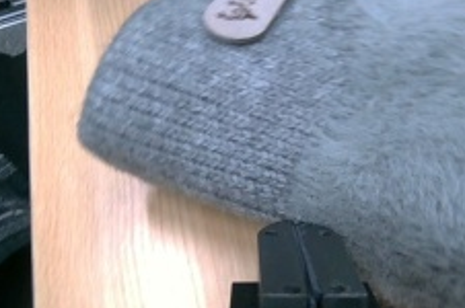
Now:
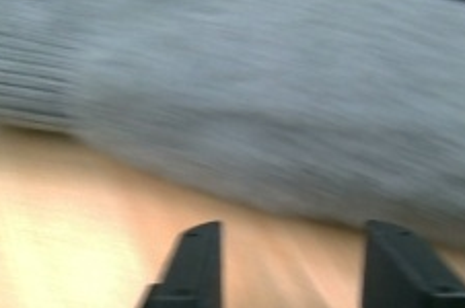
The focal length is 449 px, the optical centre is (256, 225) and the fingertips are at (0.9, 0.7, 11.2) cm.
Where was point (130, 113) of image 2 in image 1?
[372, 238]
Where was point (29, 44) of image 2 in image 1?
[245, 119]
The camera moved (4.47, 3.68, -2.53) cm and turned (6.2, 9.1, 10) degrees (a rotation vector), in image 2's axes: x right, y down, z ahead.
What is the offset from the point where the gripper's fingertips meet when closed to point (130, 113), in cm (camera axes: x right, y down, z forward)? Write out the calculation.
Same point in image 1: (372, 238)
Lens distortion: small
Without the rotation = (372, 238) rotated by (-6.2, -9.1, -10) degrees = (304, 272)
Disparity in x = 304 - 130 = 174 px
Pixels from centre = 304 - 256 = 48 px
Depth = (focal length * move right - pixels from centre * move ahead) / disparity = (449 * 4.47 - 48 * (-2.53)) / 174 = (2007.03 - (-121.44)) / 174 = 2128.47 / 174 = 12.2 cm
Right of the camera = (x - centre x) * depth / focal length = (130 - 256) * 12.2 / 449 = -3.4 cm
Down from the camera = (y - centre y) * depth / focal length = (113 - 225) * 12.2 / 449 = -3.0 cm
From the fingertips = (right, down, depth) - fingertips = (-3.4, -3.0, 12.2) - (0.9, 0.7, 11.2) = (-4.3, -3.7, 1.0) cm
Between the fingers? no
